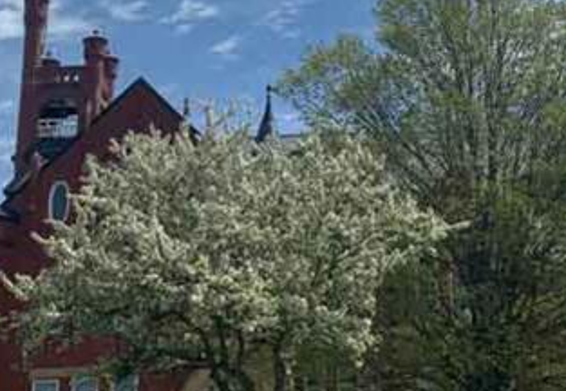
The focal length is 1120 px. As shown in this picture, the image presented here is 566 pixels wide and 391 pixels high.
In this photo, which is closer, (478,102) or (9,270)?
(478,102)

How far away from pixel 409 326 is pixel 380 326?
71 cm

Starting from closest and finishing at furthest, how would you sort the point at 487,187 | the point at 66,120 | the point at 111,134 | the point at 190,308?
1. the point at 190,308
2. the point at 487,187
3. the point at 111,134
4. the point at 66,120

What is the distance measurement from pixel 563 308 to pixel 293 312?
1332 cm

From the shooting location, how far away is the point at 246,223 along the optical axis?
677 inches

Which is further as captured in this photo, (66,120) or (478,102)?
(66,120)

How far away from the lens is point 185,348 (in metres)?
17.7

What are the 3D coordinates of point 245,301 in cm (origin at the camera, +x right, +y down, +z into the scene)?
(-55, 152, 1613)

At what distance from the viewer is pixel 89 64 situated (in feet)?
167

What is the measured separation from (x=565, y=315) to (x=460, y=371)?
3064 millimetres

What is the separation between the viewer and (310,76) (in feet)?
98.1

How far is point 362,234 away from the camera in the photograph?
17.8 metres

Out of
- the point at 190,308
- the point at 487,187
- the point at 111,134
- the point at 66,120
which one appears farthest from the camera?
the point at 66,120

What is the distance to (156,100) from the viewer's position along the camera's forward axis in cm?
3914

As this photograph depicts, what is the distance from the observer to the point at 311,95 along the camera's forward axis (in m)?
30.1

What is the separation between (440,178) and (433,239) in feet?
32.0

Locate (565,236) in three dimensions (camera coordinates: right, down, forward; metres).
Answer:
(6.85, 0.99, 27.13)

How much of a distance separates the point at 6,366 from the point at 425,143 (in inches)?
709

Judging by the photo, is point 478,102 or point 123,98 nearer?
point 478,102

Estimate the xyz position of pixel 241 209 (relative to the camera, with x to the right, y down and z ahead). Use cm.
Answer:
(-65, 21, 1760)

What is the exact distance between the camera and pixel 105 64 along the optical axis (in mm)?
51522

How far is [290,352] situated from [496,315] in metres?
11.3

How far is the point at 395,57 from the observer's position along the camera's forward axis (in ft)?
96.9
